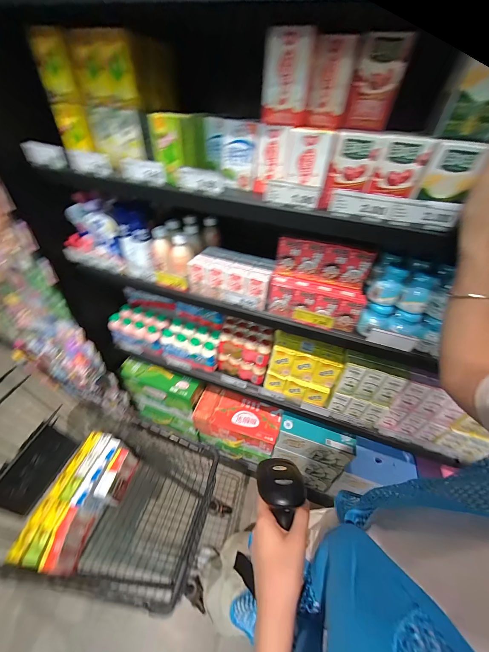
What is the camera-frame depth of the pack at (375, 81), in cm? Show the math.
Edges: (391, 32), (363, 130)
Physical span across the view ≈ 16.5 cm
Span in the image = √((391 − 363)² + (130 − 32)²) = 102 px
Focal length ≈ 240 px
Depth = focal length × physical span / span in the image = 240 × 16.5 / 102 = 38.8 cm
